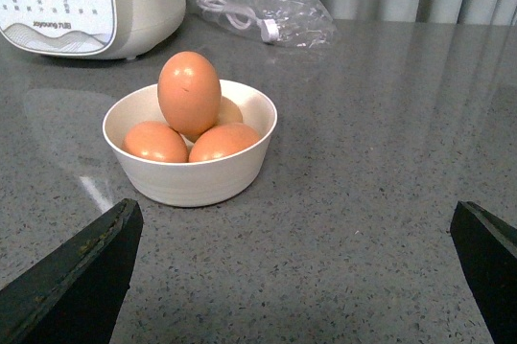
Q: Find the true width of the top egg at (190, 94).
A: around 4.2 cm
